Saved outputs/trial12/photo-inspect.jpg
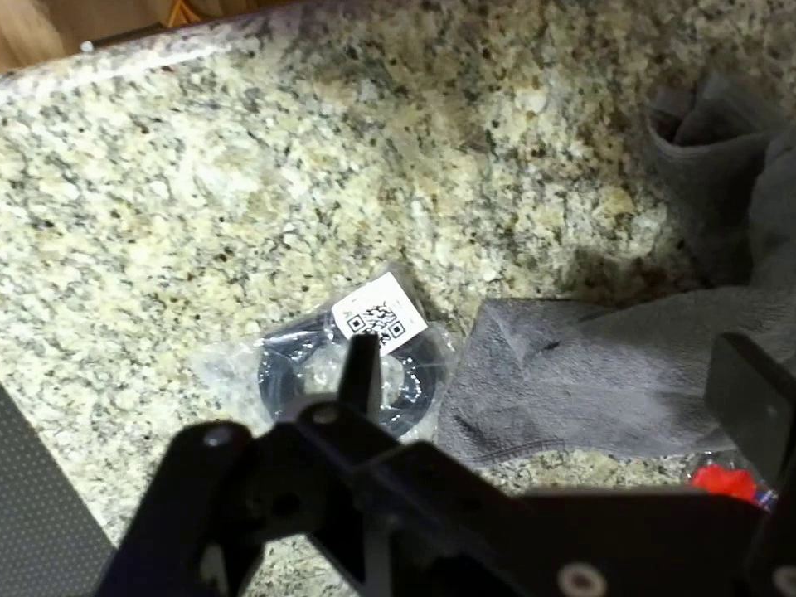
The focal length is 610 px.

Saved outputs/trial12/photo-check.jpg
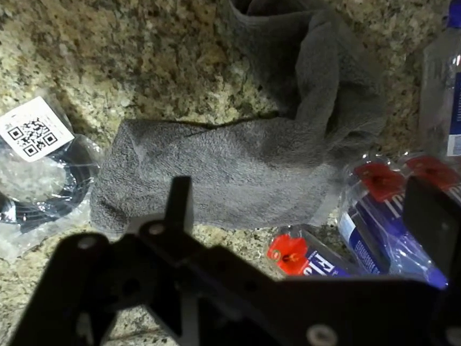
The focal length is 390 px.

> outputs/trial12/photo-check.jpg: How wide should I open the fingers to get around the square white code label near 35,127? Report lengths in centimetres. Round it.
5 cm
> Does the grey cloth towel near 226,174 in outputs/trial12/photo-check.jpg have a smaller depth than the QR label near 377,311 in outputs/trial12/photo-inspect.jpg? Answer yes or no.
Yes
